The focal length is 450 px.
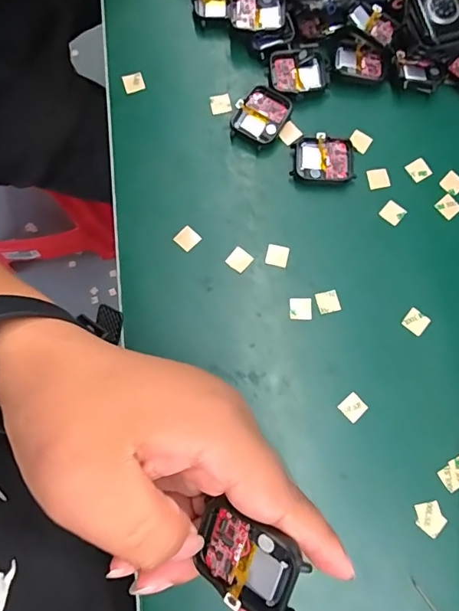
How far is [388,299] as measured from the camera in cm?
32.1

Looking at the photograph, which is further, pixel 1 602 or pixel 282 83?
pixel 282 83

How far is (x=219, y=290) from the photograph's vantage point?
326 mm

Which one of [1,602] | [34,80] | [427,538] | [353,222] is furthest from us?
[34,80]

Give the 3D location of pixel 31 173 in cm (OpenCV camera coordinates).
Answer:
(-25.6, -17.0, 59.5)

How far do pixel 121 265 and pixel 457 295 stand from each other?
246mm

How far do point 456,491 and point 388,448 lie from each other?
52 millimetres

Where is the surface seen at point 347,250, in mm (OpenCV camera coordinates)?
(88, -40, 332)

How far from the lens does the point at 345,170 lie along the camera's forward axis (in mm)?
338

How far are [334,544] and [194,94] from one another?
333mm

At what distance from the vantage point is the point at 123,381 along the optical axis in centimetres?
17.2

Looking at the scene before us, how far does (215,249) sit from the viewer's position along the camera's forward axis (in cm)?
33.3

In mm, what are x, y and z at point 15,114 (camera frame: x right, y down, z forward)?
(-254, -227, 552)

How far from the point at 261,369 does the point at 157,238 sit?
4.89 inches

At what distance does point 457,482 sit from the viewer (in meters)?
0.291

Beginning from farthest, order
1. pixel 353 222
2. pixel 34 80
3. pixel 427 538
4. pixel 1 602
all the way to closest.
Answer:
pixel 34 80
pixel 353 222
pixel 427 538
pixel 1 602

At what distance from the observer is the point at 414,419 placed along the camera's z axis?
0.300 metres

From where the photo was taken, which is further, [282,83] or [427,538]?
[282,83]

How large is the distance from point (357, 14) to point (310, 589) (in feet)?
1.373

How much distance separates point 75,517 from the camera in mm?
144

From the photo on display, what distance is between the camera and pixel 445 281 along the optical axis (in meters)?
0.323

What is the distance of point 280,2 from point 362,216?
0.596 ft

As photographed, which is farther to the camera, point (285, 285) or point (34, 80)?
point (34, 80)
